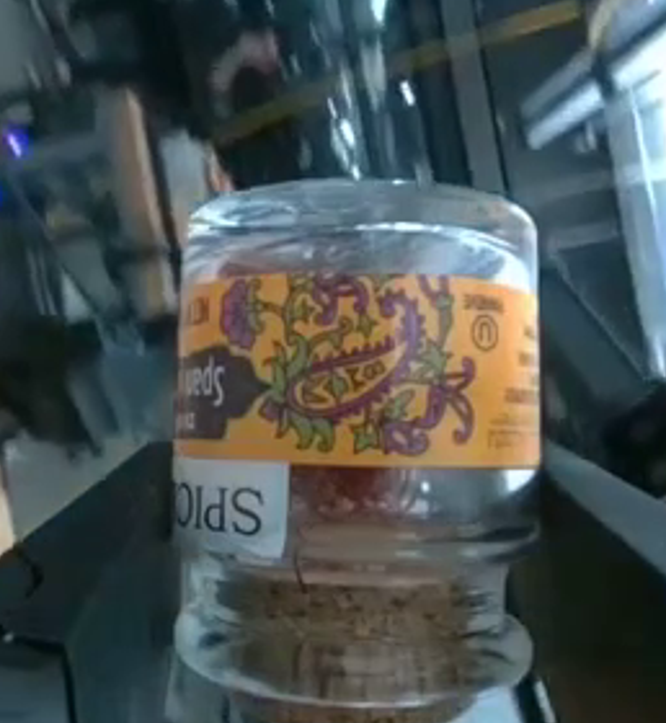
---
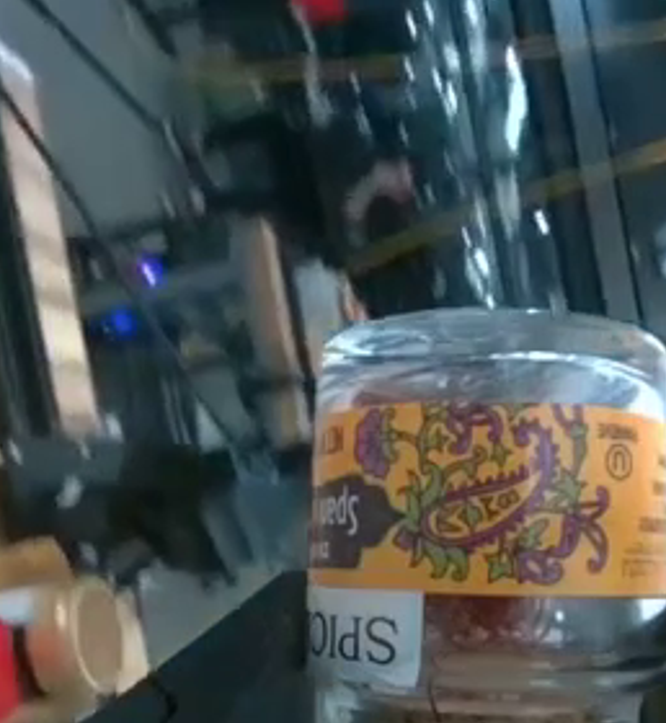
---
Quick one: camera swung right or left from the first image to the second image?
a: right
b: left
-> b
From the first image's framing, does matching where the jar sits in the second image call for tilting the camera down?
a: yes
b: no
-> b
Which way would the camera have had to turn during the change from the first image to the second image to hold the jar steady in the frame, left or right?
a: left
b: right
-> b
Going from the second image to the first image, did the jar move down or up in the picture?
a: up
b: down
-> a
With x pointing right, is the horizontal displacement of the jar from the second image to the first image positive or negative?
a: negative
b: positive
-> a
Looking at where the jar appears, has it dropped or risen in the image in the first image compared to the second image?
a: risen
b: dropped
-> a
